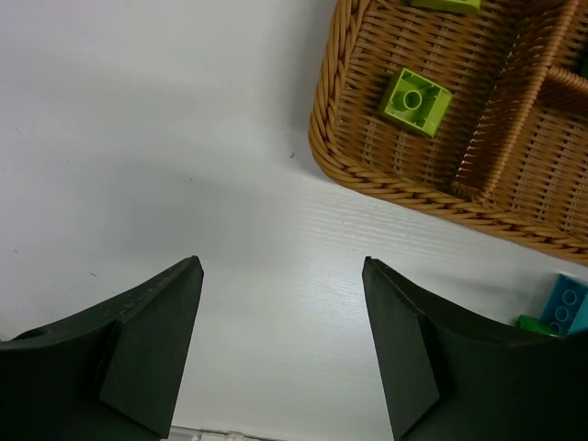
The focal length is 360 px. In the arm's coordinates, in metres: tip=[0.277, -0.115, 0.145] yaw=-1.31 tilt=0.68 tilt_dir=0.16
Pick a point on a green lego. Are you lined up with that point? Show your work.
Green lego: at (415, 101)
Going straight down, the gripper lands at: (273, 210)
Gap right in the picture ≈ 0.099 m
Gap up in the picture ≈ 0.080 m
Picture right, in the arm's axes = (cos(yaw), sin(yaw)) = (cos(-1.31), sin(-1.31)) = (0.258, -0.966)
Picture up, in the arm's axes = (-sin(yaw), cos(yaw)) = (0.966, 0.258)
Move = gap right × picture right + gap up × picture up = 0.099 × (0.258, -0.966) + 0.080 × (0.966, 0.258) = (0.103, -0.075) m
Goal = tip + move = (0.277, -0.115) + (0.103, -0.075) = (0.380, -0.190) m
Length of the move = √(0.103² + (-0.075)²) = 0.127 m
Lined up (within 0.02 m)? 0.127 ≥ 0.02, so no
